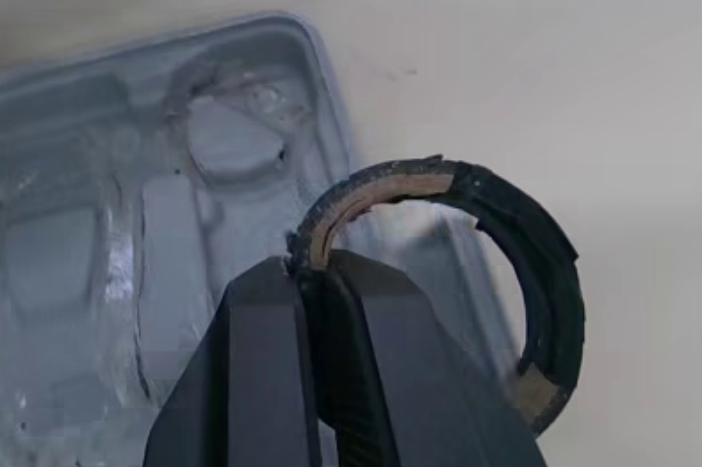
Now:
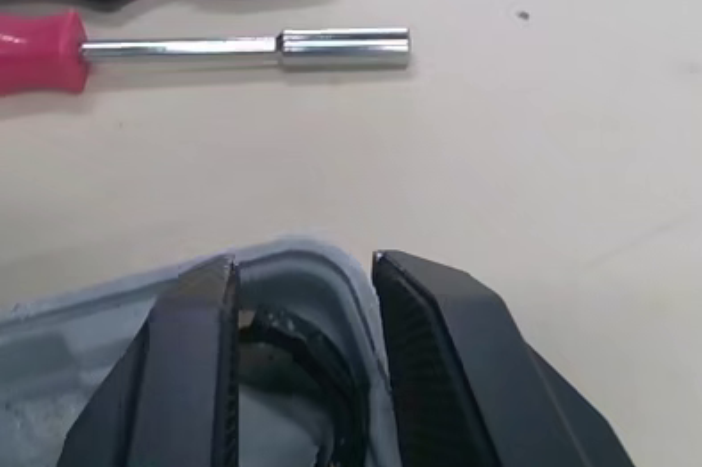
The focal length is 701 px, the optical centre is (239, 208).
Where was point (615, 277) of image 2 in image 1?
[506, 53]
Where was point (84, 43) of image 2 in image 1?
out of view
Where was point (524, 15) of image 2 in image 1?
out of view
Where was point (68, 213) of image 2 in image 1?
[118, 11]
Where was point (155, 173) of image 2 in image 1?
out of view
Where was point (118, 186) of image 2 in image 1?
out of view
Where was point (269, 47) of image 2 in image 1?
out of view
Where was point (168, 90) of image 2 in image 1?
out of view
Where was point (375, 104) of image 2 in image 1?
out of view
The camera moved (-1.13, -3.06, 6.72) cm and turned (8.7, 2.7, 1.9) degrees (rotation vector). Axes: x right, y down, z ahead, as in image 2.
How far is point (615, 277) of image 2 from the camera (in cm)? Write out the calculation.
In image 1: (506, 53)
Lens distortion: small
With the camera's turn undone = (506, 53) rotated by (-8.7, -2.7, -1.9) degrees = (460, 156)
Shift in x = 460 − 615 = -155 px
Pixels from centre = 460 − 239 = 221 px
Depth = (focal length × move right − pixels from centre × move ahead) / shift = (701 × (-1.13) − 221 × 6.72) / (-155) = (-792.13 − 1485.12) / (-155) = -2277.25 / (-155) = 14.7 cm
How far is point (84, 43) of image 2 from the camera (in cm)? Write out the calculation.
In image 1: out of view, so can't triangulate
Estimated depth ≈ 19.7 cm
